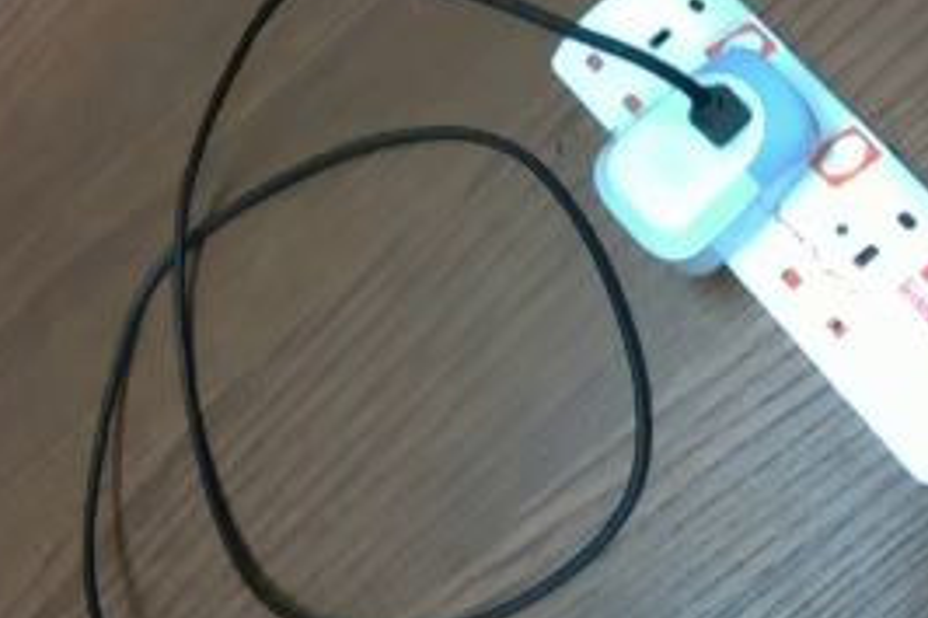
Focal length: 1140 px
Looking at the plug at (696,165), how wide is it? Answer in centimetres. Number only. 6.8
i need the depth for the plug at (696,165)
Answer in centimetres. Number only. 35.1
